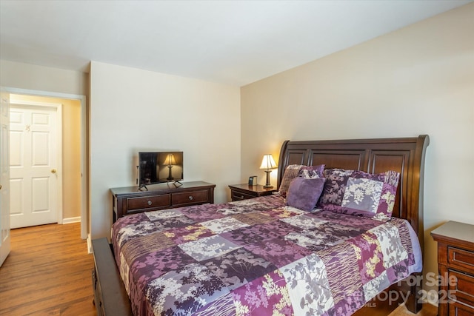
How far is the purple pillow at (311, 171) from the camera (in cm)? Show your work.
Edge pixels: (298, 172), (323, 170)
Actual span ≈ 27.7 cm
Span in pixels = √((323 - 298)² + (172 - 170)²) = 25 px
Focal length ≈ 240 px
Depth = focal length × actual span / span in pixels = 240 × 27.7 / 25 = 265.9 cm
